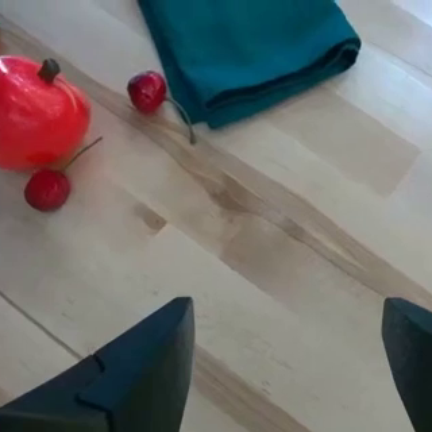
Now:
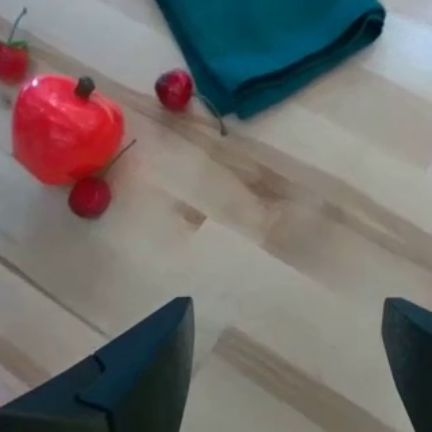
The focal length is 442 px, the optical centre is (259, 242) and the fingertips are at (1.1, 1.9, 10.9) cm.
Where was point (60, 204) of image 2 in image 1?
[15, 194]
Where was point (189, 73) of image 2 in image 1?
[164, 78]
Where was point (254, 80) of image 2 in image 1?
[229, 92]
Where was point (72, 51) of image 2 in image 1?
[50, 43]
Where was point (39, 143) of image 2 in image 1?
out of view
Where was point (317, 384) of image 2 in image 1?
[270, 403]
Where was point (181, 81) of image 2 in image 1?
[155, 84]
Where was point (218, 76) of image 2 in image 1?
[193, 84]
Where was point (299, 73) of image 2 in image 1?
[273, 91]
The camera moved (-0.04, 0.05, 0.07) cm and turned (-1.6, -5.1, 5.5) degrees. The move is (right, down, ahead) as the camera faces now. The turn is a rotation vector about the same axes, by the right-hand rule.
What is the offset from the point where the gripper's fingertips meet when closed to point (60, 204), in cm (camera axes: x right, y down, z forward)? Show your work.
Match in image 1: (15, 194)
Lens distortion: small
Corrected for the turn = (15, 194) rotated by (1.6, 5.1, -5.5) degrees = (60, 205)
Shift in y = 205 - 204 = 1 px, too small to triangulate
Depth by eye ≈ 26.2 cm
Right of the camera = (x - centre x) · depth / focal length = (60 - 259) · 26.2 / 442 = -11.8 cm
Down from the camera = (y - centre y) · depth / focal length = (204 - 242) · 26.2 / 442 = -2.3 cm
From the fingertips = (right, down, depth) - fingertips = (-11.8, -2.3, 26.2) - (1.1, 1.9, 10.9) = (-12.9, -4.2, 15.3) cm
Between the fingers? no
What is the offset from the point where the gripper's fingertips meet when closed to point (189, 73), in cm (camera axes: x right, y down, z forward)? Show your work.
Match in image 1: (164, 78)
Lens distortion: small
Corrected for the turn = (164, 78) rotated by (1.6, 5.1, -5.5) degrees = (188, 75)
Shift in y = 75 - 73 = 2 px, too small to triangulate
Depth by eye ≈ 27.9 cm
Right of the camera = (x - centre x) · depth / focal length = (189 - 259) · 27.9 / 442 = -4.4 cm
Down from the camera = (y - centre y) · depth / focal length = (73 - 242) · 27.9 / 442 = -10.7 cm
From the fingertips = (right, down, depth) - fingertips = (-4.4, -10.7, 27.9) - (1.1, 1.9, 10.9) = (-5.5, -12.6, 17.0) cm
Between the fingers? no
